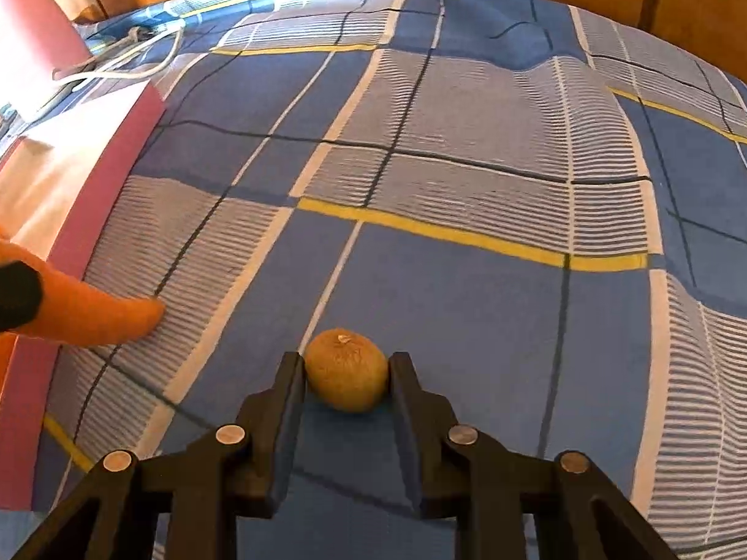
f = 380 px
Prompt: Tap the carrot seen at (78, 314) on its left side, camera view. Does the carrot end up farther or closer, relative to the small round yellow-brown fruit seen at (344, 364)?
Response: closer

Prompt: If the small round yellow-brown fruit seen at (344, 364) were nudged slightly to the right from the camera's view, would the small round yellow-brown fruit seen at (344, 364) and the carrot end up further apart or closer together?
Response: further apart

